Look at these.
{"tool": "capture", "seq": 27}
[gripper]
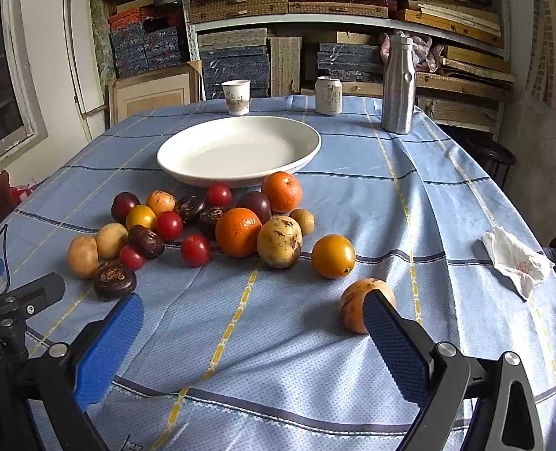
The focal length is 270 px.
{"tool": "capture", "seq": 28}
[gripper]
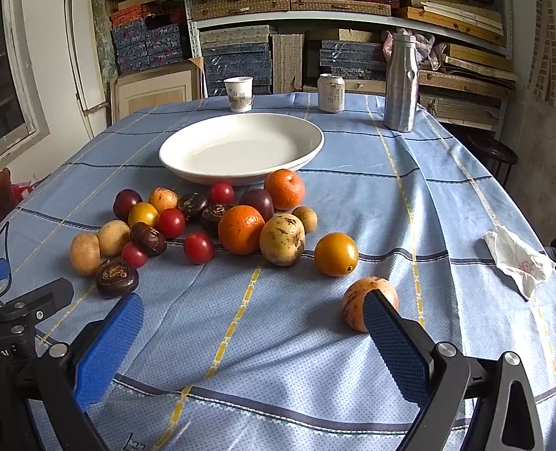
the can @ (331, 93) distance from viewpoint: 22.4 inches
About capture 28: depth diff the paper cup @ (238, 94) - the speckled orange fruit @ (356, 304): 16.7 inches
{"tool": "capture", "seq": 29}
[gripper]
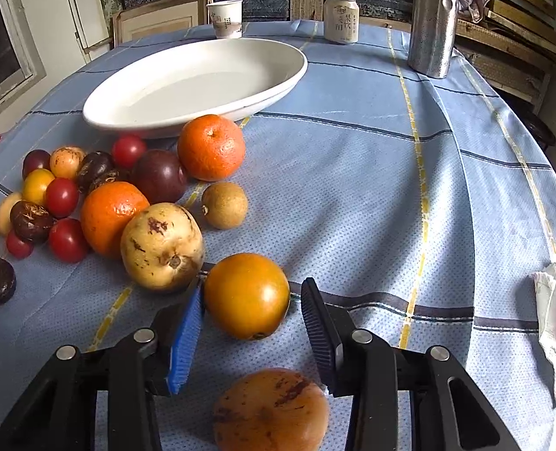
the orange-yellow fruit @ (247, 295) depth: 4.1 inches
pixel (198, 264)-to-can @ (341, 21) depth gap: 9.0 inches
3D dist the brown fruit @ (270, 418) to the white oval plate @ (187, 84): 13.3 inches
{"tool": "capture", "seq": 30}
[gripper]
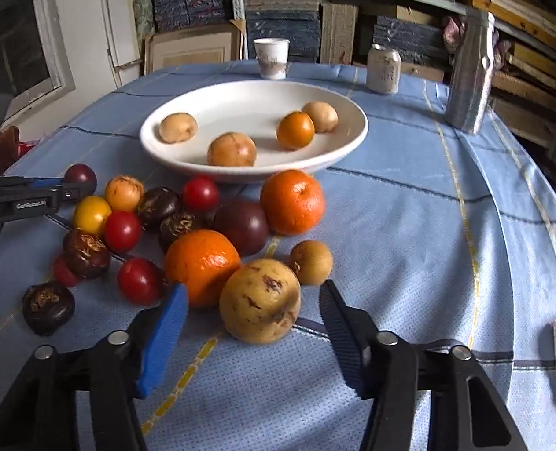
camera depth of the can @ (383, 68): 16.0 inches
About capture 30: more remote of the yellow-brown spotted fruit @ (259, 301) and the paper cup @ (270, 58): the paper cup
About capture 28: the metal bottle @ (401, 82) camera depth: 17.8 inches
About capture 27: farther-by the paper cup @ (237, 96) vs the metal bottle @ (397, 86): 5.7 inches
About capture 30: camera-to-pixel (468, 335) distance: 5.1 inches
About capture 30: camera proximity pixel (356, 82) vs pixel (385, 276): pixel (385, 276)
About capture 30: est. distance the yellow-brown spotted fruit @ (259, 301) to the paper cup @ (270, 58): 20.0 inches
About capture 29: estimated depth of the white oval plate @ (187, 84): 11.3 inches
